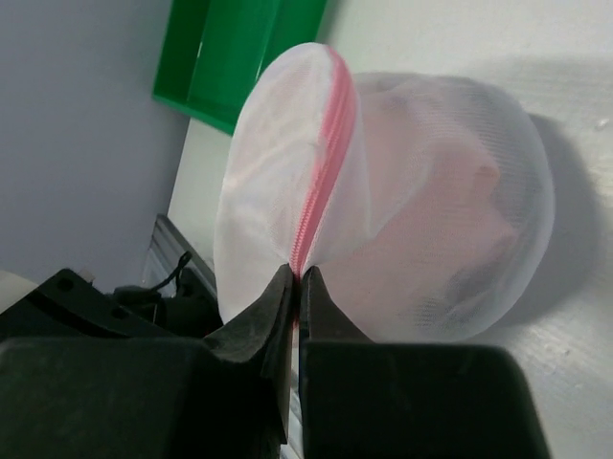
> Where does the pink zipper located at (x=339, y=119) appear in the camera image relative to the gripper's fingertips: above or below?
Above.
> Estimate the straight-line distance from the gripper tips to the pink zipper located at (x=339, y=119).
Approximately 61 millimetres.
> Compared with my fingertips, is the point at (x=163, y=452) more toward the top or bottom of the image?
Bottom.
